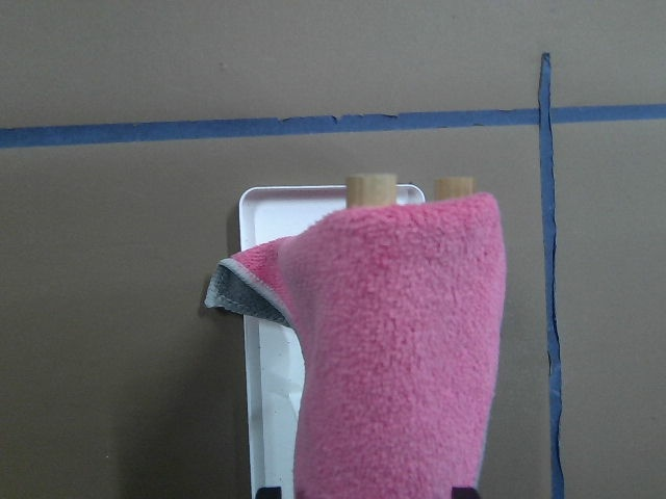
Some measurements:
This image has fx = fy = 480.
### the depth at the spot at (626, 250)? [inches] Format: JSON
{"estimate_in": 12.8}

### What's the distance to the spot at (122, 106) from the camera position? [inches] Format: JSON
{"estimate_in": 9.9}

### Depth reading at the spot at (46, 473)? [inches] Format: JSON
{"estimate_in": 10.1}

### what is distance of the spot at (251, 250) to the camera
[inches] Format: JSON
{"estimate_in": 9.2}

